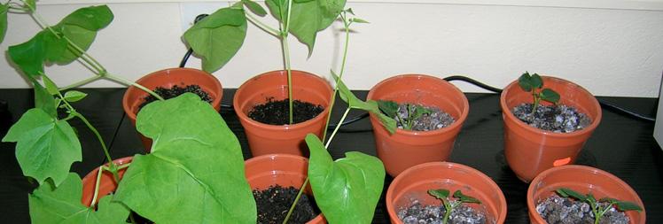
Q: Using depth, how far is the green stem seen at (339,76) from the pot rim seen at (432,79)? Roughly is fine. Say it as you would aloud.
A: one hundred sixty-two millimetres
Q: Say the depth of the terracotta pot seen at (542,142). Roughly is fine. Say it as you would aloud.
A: one thousand thirty-three millimetres
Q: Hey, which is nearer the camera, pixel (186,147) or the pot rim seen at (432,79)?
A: pixel (186,147)
